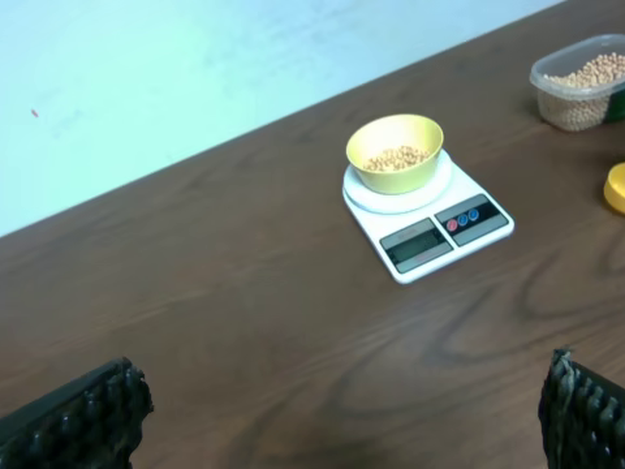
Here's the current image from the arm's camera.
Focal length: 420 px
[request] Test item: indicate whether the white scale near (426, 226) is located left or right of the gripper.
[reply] right
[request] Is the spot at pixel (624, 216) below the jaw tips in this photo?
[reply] no
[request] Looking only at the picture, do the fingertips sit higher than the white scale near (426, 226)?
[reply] no
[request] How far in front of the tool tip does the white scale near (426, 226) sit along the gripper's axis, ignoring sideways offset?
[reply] about 379 mm
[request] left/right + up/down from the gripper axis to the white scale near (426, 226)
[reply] right by 95 mm and down by 136 mm
